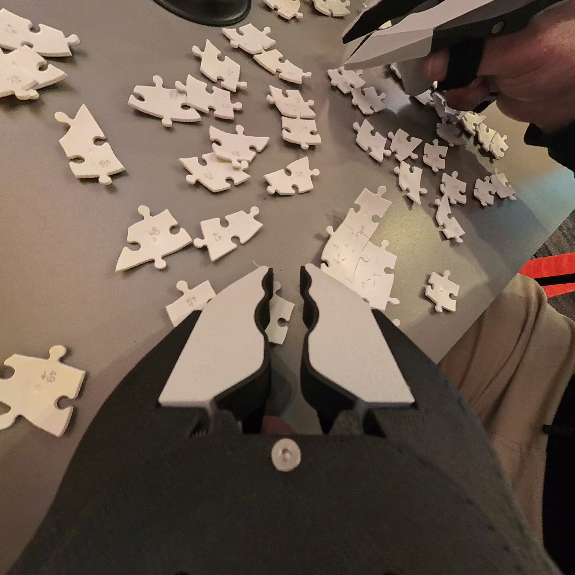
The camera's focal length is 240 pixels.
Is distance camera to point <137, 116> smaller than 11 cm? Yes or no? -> No
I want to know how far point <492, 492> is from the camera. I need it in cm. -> Looks like 4.7 cm.
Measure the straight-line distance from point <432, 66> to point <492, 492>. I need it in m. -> 0.264 m or so.
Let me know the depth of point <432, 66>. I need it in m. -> About 0.187 m.
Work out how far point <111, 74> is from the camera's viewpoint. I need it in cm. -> About 14.8 cm from the camera.
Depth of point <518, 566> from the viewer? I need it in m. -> 0.037 m or so.
